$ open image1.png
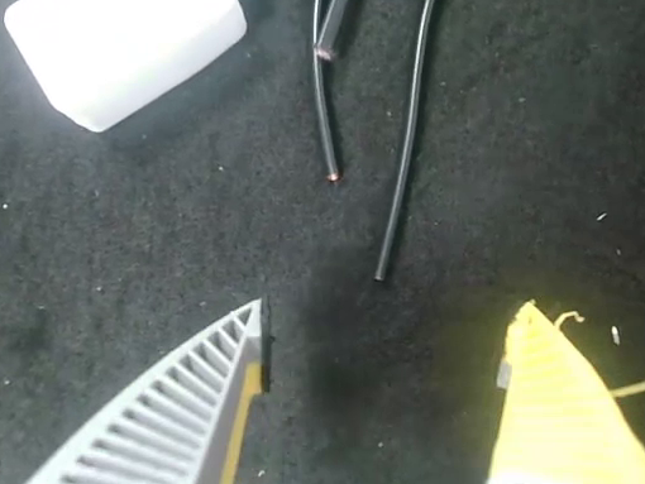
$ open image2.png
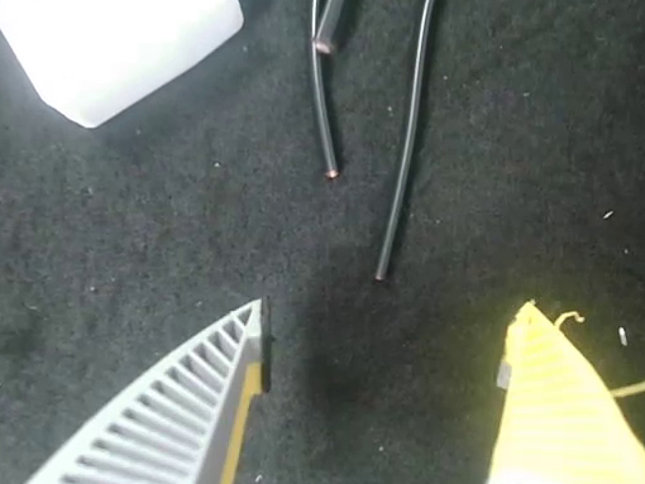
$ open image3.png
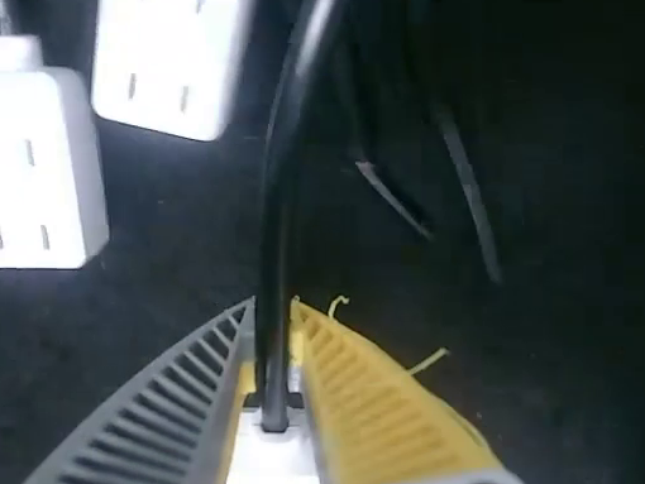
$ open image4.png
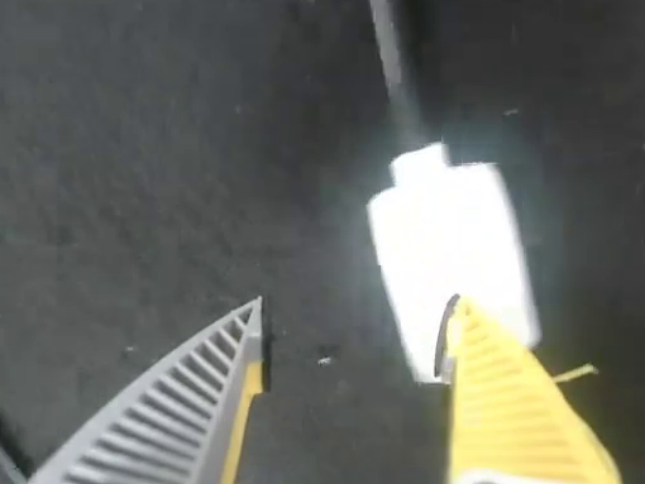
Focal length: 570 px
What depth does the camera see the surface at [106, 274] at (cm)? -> 17.5 cm
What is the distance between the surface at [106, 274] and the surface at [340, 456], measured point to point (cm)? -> 9.1 cm
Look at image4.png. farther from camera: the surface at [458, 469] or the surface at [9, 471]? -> The surface at [9, 471]
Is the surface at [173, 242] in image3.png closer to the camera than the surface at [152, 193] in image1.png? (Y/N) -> N
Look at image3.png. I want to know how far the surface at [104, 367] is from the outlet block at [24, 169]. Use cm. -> 7.7 cm
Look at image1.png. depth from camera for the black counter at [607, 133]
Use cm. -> 14.3 cm
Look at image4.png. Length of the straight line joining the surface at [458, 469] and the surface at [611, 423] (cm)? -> 11.4 cm
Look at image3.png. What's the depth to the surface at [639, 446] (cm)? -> 19.7 cm
